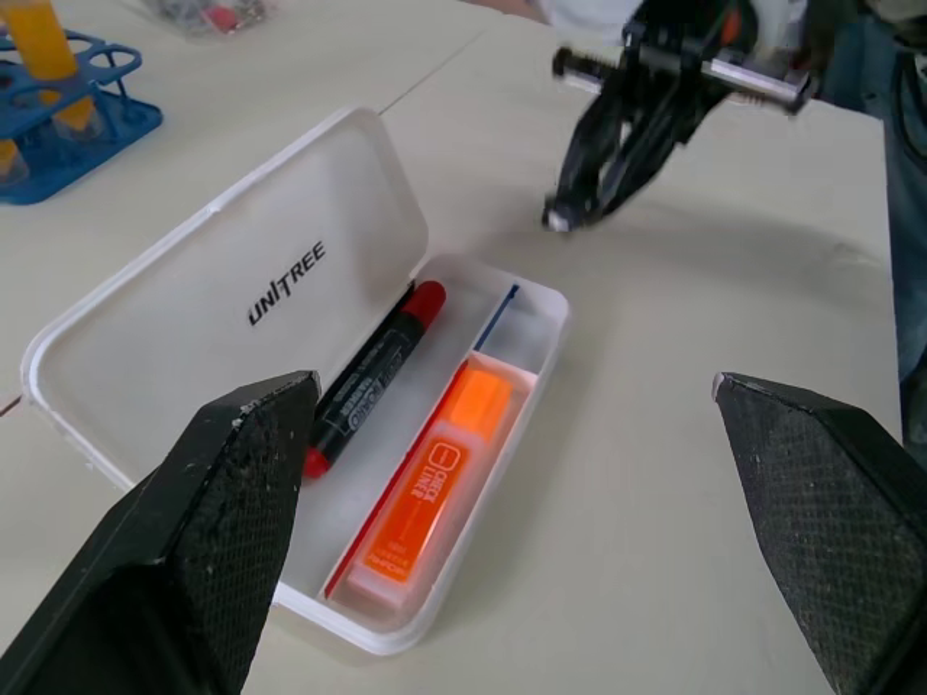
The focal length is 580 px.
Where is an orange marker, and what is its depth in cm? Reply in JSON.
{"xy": [407, 543], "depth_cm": 21.7}
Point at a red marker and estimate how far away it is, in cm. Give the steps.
Location: (355, 398)
Edges: (356, 368), (384, 388)
Span in the image = sqrt((384 - 356)**2 + (388 - 368)**2) = 34 px
Real span ~ 1.6 cm
Depth = focal length * real span / span in the image = 580 * 1.6 / 34 = 27.3 cm
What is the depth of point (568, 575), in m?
0.234
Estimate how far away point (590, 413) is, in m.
0.288
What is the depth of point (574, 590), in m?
0.231
